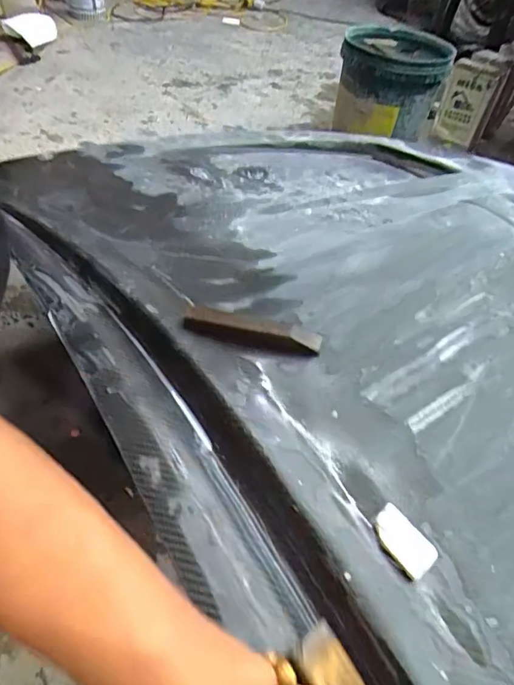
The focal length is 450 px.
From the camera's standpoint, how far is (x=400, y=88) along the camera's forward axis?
123.7 cm

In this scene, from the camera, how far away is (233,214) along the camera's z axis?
60.9 centimetres

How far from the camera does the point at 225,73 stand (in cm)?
185.3

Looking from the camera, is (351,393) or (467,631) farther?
(351,393)

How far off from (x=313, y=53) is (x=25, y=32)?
132.9 cm

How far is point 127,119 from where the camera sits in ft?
4.850

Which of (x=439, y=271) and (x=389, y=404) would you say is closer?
(x=389, y=404)

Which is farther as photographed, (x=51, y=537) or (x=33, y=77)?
(x=33, y=77)

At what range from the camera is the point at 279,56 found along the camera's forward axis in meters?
2.201

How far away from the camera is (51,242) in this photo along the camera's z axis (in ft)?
1.814

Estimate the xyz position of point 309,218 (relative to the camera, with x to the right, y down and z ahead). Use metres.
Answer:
(0.071, -0.168, 0.606)

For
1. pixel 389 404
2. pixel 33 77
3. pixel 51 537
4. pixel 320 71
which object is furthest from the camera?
pixel 320 71

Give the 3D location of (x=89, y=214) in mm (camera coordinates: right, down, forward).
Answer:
(-222, -171, 597)

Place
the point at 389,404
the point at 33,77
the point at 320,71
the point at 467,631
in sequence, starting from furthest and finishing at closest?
the point at 320,71 → the point at 33,77 → the point at 389,404 → the point at 467,631

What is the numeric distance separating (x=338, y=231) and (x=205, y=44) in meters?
2.112

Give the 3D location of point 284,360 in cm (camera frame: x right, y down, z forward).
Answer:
(2.6, 1.7, 43.6)

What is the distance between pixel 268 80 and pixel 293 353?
1857 millimetres

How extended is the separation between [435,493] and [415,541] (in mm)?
45

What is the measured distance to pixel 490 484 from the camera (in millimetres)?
353

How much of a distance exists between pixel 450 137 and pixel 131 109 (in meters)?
1.146

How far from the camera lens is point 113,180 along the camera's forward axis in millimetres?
663

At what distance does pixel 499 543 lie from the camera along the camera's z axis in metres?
0.330

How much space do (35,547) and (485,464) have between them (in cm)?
32.5
